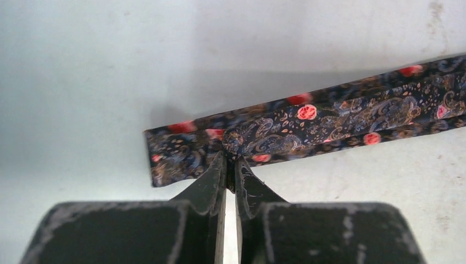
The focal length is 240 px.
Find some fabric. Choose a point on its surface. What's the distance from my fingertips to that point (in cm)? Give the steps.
Where the fingertips would meet: at (230, 160), depth ~ 14.9 cm
Fabric: at (403, 104), depth ~ 16.5 cm
Forward = object depth - fingertip depth = 16.5 - 14.9 = 1.6 cm
Right of the fingertips ~ 12.2 cm
Down from the fingertips ~ -3.8 cm
Straight-line distance = sqrt(forward**2 + right**2 + down**2) = sqrt(1.6**2 + 12.2**2 + (-3.8)**2) = 12.9 cm
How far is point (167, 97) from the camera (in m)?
0.170
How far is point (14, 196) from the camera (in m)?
0.171
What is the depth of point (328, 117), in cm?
15.6
